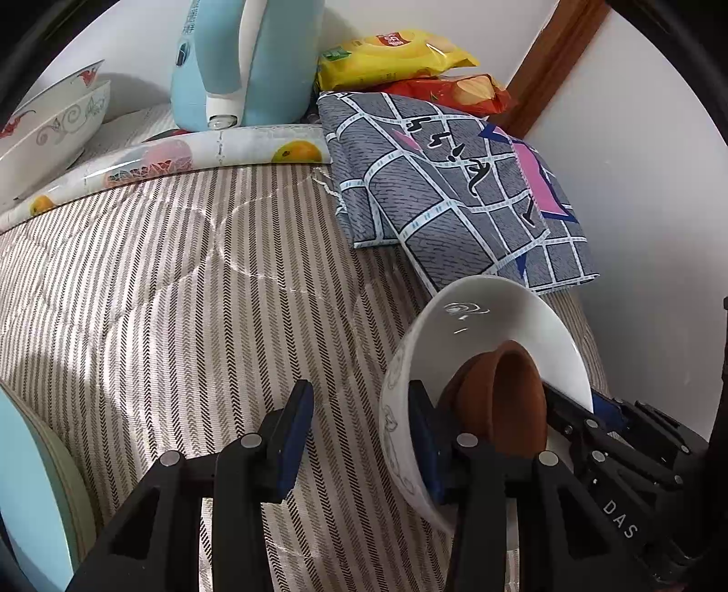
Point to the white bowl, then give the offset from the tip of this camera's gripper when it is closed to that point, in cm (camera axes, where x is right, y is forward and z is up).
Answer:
(491, 313), offset (6.7, 0.0, 3.6)

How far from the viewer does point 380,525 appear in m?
0.11

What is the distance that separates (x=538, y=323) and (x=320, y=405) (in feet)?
0.40

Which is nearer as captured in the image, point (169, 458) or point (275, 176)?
point (169, 458)

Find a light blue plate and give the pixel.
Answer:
(27, 492)

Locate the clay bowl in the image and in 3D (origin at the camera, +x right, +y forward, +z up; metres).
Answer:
[504, 400], at (0.071, 0.120, -0.041)

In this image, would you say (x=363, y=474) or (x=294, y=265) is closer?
(x=363, y=474)

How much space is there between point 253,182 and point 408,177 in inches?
4.60

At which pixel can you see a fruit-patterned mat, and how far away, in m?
[182, 155], 0.149 m

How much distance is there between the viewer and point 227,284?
14.4 cm

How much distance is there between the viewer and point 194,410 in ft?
0.36

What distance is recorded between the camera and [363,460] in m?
0.12

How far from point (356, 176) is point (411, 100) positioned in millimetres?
97

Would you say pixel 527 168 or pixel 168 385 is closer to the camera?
pixel 168 385

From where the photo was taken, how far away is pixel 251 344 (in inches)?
5.30

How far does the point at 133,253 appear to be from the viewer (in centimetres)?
13.2

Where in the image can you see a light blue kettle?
[245,59]

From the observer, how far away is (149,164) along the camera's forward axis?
0.14 meters

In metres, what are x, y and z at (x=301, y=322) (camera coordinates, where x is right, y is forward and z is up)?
(-0.031, 0.147, -0.003)

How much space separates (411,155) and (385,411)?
5.58 inches

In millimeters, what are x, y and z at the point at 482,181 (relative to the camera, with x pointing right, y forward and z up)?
(101, 197, 112)

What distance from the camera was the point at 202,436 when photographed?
0.353ft
